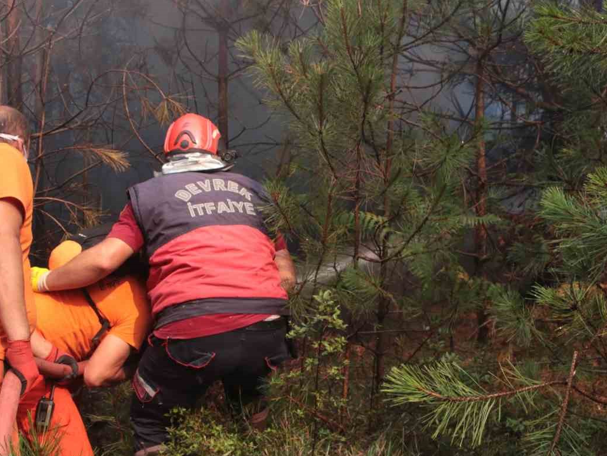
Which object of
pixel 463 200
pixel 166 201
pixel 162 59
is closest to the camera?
pixel 166 201

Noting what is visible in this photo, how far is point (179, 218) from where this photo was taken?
10.4 feet

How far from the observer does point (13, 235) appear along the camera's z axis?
273 centimetres

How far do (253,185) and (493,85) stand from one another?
261cm

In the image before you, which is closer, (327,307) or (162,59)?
(327,307)

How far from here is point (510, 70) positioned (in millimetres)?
5539

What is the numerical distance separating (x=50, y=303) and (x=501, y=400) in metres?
2.10

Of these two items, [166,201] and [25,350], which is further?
[166,201]

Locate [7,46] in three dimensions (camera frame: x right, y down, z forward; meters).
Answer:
(-2.11, -1.29, 4.87)

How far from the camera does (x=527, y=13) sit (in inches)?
180

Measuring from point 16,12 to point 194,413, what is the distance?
10.8 feet

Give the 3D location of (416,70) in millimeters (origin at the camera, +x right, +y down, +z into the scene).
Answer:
(812, -1136, 5026)

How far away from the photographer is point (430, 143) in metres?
3.61

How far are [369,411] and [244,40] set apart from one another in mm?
2080

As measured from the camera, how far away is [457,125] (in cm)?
512

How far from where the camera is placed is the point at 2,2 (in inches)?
190

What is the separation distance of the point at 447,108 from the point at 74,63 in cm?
296

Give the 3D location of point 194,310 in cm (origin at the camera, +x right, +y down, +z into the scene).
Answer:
(-48, 36, 301)

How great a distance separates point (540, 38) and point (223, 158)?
6.01 ft

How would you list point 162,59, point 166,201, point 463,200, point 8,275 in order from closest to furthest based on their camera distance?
point 8,275 < point 166,201 < point 463,200 < point 162,59

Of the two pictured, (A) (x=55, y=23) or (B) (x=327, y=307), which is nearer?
(B) (x=327, y=307)

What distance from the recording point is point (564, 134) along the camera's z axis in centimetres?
485

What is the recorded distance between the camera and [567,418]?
112 inches
